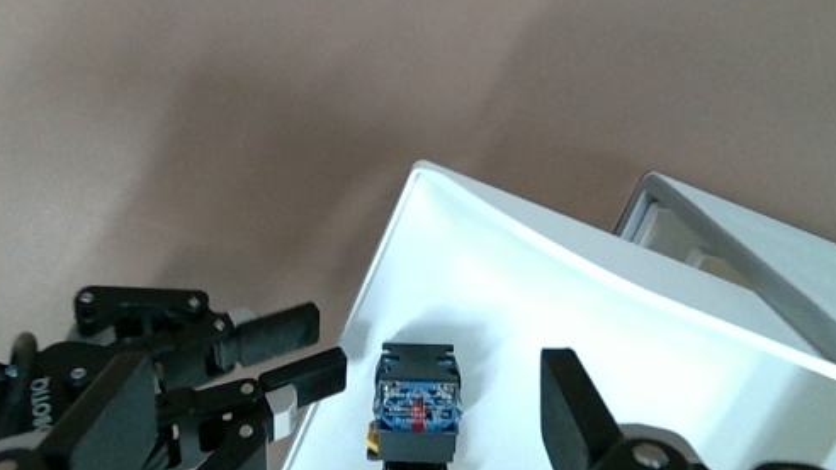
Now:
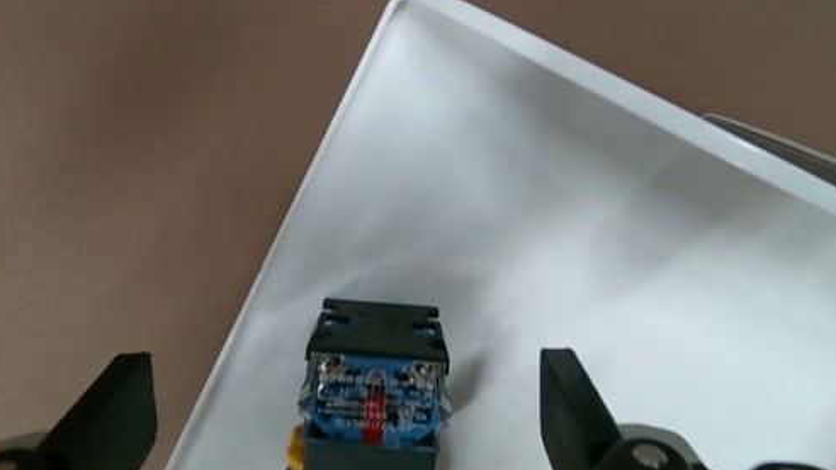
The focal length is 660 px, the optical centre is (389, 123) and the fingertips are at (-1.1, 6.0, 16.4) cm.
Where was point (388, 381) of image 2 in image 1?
[425, 395]
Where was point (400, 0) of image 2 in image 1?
[417, 173]
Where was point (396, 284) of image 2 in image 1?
[426, 330]
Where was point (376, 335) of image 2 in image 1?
[416, 367]
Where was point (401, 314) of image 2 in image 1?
[430, 351]
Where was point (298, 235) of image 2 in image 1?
[364, 308]
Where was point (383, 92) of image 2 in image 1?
[411, 221]
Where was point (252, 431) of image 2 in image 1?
[342, 426]
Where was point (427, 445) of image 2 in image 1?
[450, 430]
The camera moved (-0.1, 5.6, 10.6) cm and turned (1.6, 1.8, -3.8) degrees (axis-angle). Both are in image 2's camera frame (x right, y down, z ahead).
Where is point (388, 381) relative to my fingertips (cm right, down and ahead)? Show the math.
Match in image 1: (425, 395)
Lens distortion: small
Corrected for the turn = (425, 395) rotated by (-1.6, -1.8, 3.8) degrees = (386, 418)
Parallax in y = 418 − 381 = 37 px
Pixels from centre = 418 − 123 = 295 px
Depth = (focal length × move down − pixels from centre × move ahead) / parallax = (660 × 5.6 − 295 × 10.6) / 37 = (3696 − 3127) / 37 = 569 / 37 = 15.4 cm
Right of the camera = (x − centre x) × depth / focal length = (388 − 389) × 15.4 / 660 = 0.0 cm
Down from the camera = (y − centre y) × depth / focal length = (381 − 123) × 15.4 / 660 = 6.0 cm
From the fingertips = (right, down, depth) − fingertips = (0.0, 6.0, 15.4) − (-1.1, 6.0, 16.4) = (1.1, 0.0, -1.0) cm
Between the fingers? yes
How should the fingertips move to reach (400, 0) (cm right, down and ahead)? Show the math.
Match in image 1: (417, 173)
Lens distortion: small
Corrected for the turn = (417, 173) rotated by (-1.6, -1.8, 3.8) degrees = (392, 193)
Parallax in y = 193 − 0 = 193 px
Pixels from centre = 193 − 123 = 70 px
Depth = (focal length × move down − pixels from centre × move ahead) / parallax = (660 × 5.6 − 70 × 10.6) / 193 = (3696 − 742) / 193 = 2954 / 193 = 15.3 cm
Right of the camera = (x − centre x) × depth / focal length = (400 − 389) × 15.3 / 660 = 0.3 cm
Down from the camera = (y − centre y) × depth / focal length = (0 − 123) × 15.3 / 660 = -2.9 cm
From the fingertips = (right, down, depth) − fingertips = (0.3, -2.9, 15.3) − (-1.1, 6.0, 16.4) = (1.4, -8.9, -1.1) cm
Between the fingers? no
